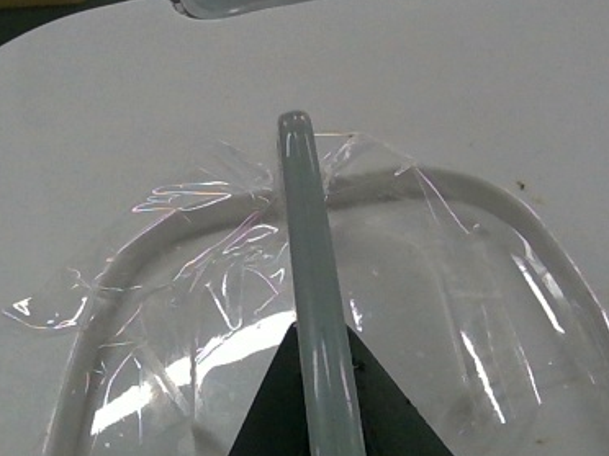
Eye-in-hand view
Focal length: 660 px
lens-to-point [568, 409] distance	11.5cm.
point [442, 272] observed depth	13.2cm.
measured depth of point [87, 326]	12.9cm.
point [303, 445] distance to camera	7.1cm.
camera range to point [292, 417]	7.4cm.
